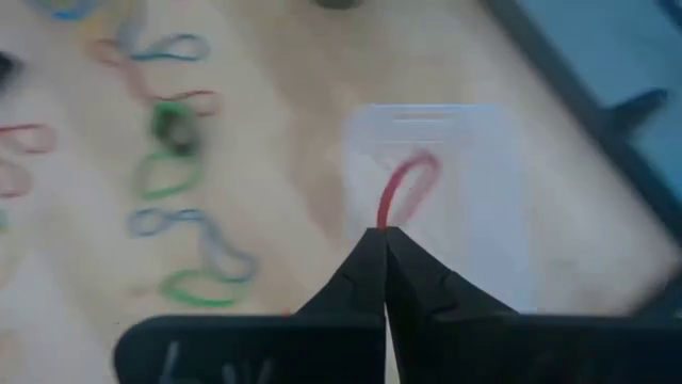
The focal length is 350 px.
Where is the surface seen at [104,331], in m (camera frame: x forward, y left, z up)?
(0.327, 0.222, -0.135)

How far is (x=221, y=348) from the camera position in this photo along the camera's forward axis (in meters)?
0.04

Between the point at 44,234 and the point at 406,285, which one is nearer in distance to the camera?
the point at 406,285

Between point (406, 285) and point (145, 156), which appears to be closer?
point (406, 285)

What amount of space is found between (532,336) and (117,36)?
0.45 metres

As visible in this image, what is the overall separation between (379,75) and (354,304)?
341 mm

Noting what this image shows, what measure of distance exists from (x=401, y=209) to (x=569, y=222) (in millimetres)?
178

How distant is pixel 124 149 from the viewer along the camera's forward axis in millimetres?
348

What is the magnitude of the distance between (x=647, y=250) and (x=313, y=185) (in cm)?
35.4

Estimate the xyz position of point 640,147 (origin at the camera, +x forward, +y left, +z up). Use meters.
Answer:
(0.358, -0.314, 0.043)

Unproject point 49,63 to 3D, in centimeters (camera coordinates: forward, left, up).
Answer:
(35.4, 29.7, 12.9)

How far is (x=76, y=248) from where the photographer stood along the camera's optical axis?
33.4 cm

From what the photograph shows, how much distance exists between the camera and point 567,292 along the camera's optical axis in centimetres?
35.0

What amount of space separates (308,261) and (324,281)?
24 millimetres

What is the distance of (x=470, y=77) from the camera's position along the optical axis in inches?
14.73

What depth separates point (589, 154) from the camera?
369 millimetres

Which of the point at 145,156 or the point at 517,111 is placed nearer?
the point at 145,156

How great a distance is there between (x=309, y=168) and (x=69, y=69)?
0.27 m

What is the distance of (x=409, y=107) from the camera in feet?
1.20

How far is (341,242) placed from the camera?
1.138 ft

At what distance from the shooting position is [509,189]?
36.0cm
